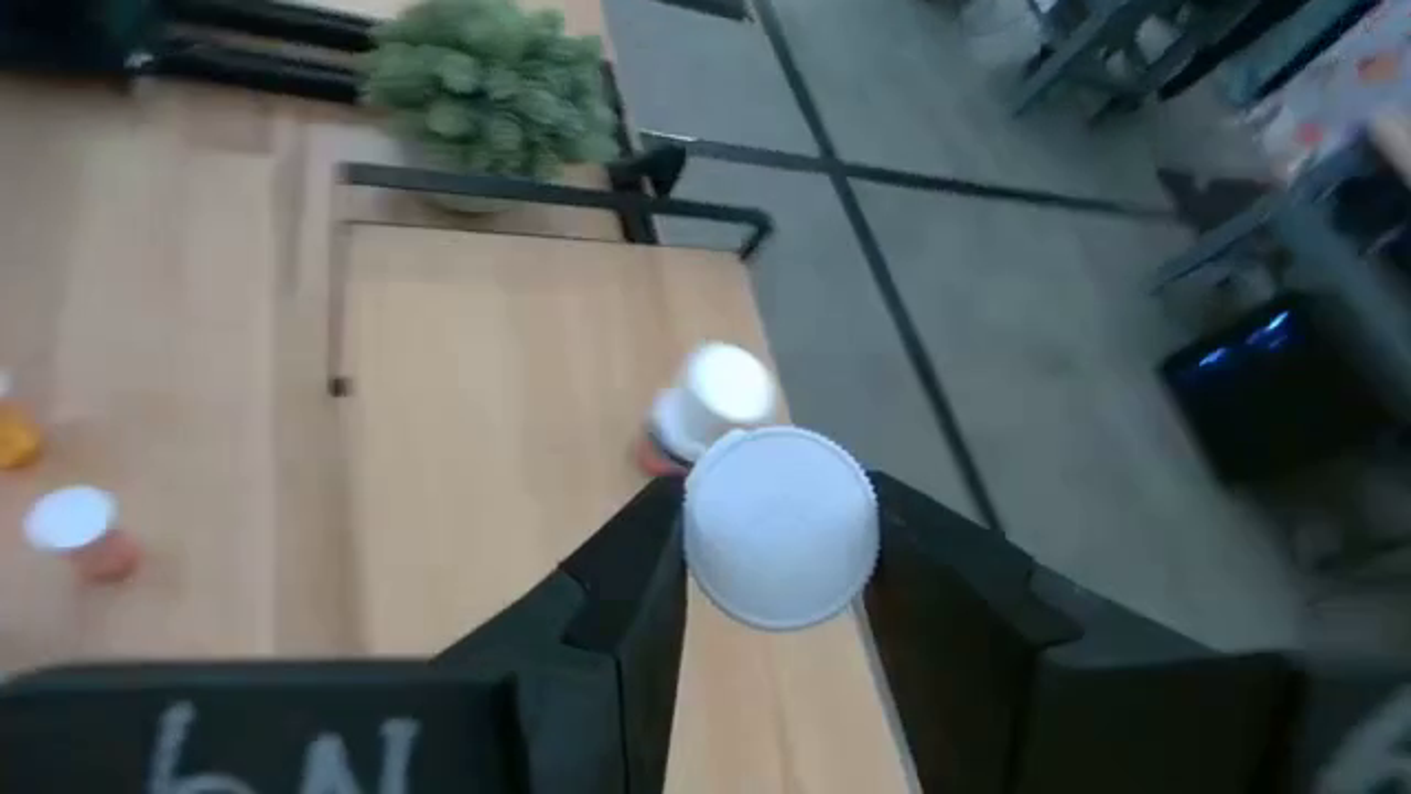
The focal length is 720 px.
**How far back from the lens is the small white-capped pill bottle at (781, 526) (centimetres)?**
9.2 centimetres

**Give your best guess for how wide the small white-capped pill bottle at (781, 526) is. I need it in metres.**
0.026 metres

